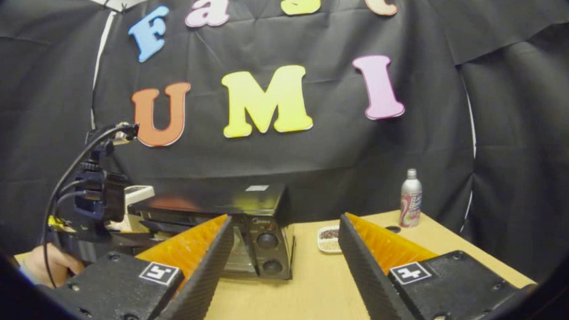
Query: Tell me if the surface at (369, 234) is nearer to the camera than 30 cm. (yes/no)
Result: Yes
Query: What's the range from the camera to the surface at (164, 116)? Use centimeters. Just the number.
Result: 85.8
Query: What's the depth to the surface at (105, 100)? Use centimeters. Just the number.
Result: 87.4
